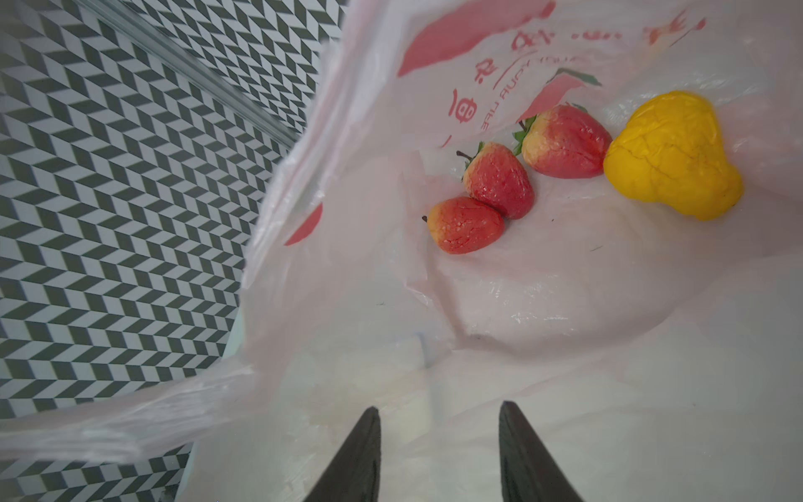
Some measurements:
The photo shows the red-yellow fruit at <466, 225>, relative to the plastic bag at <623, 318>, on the left.
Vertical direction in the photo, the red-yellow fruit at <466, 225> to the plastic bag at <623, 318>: down.
